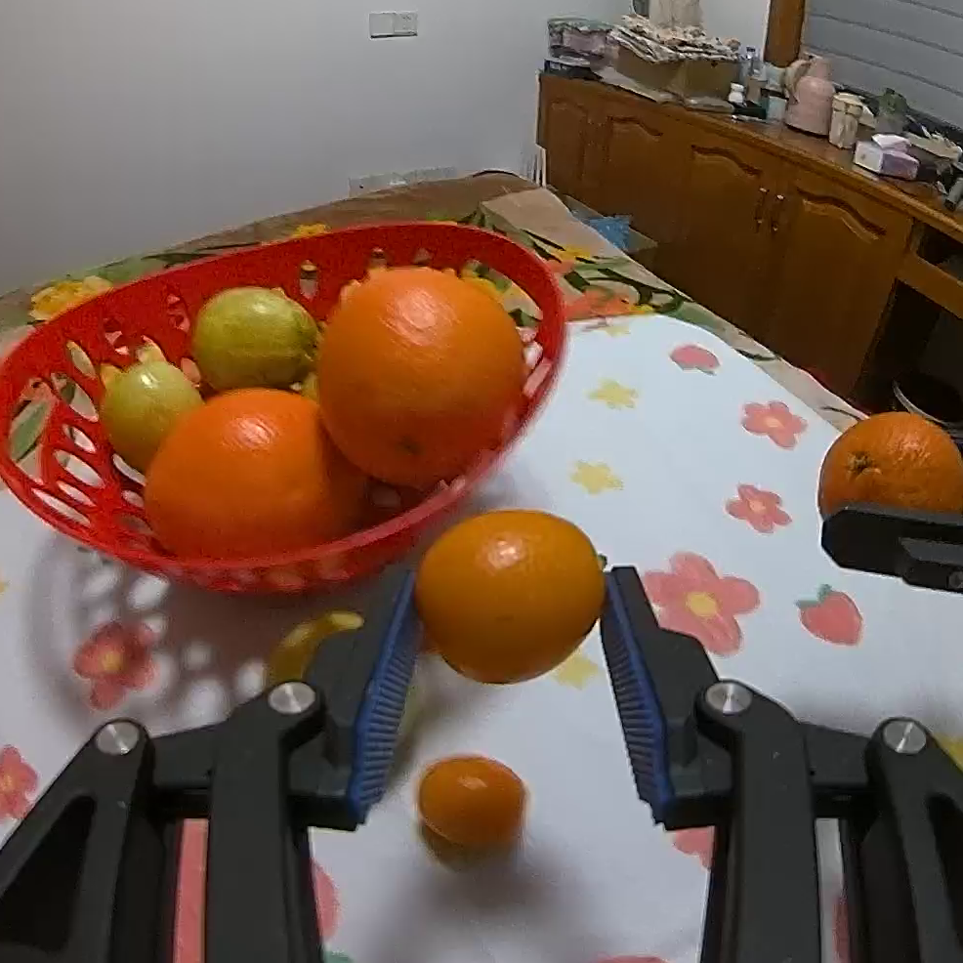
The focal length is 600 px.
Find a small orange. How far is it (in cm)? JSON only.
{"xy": [511, 588], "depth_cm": 10.6}
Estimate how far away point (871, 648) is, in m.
0.233
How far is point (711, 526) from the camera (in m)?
0.291
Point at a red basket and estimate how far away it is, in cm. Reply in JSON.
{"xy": [82, 490], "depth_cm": 20.6}
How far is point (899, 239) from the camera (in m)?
1.086
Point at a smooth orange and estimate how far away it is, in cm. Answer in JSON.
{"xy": [419, 372], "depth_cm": 19.0}
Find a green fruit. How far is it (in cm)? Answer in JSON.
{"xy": [256, 337], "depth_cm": 26.8}
